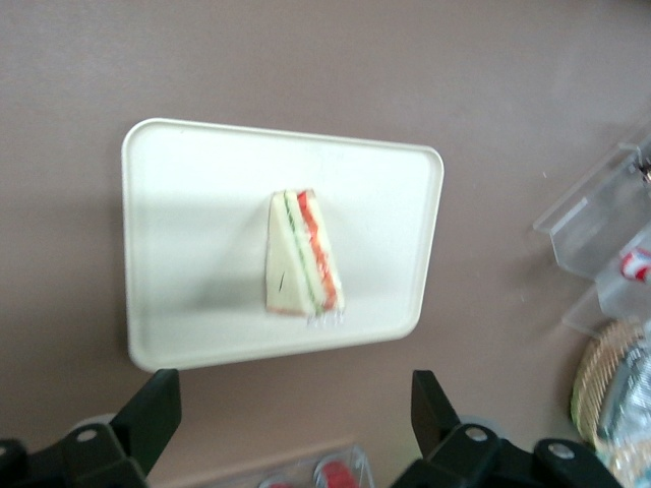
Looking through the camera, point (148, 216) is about 15 in away.
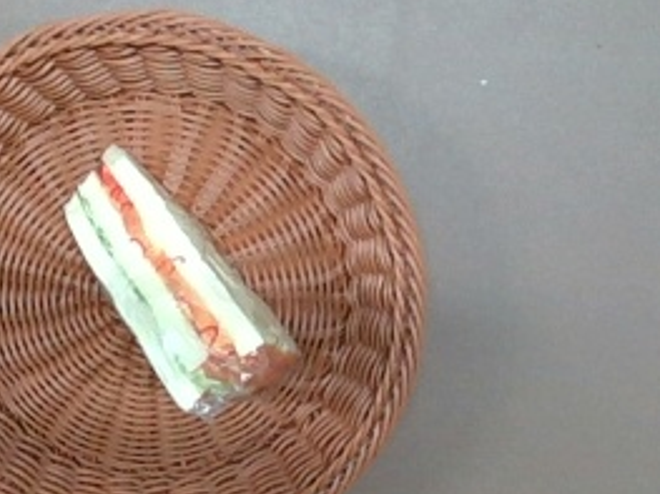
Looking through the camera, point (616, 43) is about 22 in away.
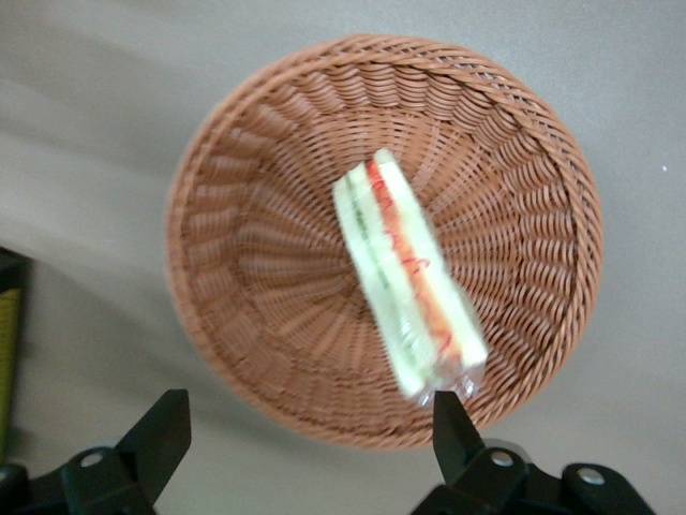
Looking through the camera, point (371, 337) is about 13 in away.
